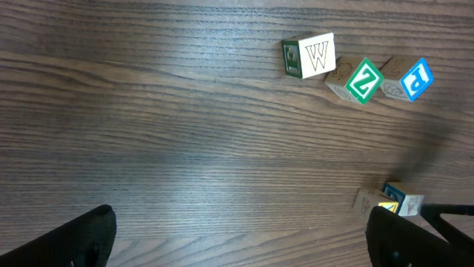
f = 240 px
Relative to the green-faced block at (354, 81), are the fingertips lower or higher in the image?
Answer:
In the image, the fingertips appear lower than the green-faced block at (354, 81).
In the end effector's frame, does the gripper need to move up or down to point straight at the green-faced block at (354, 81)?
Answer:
Shift up.
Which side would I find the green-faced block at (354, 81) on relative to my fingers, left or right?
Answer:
That's right.
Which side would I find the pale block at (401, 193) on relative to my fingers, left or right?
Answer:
That's right.
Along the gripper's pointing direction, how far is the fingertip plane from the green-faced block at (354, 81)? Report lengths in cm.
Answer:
About 13.1 cm.
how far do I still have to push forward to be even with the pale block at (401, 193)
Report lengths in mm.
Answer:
Something like 146 mm.
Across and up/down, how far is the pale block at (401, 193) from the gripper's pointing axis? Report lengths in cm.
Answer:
Move 18.8 cm to the right and 10.9 cm down.
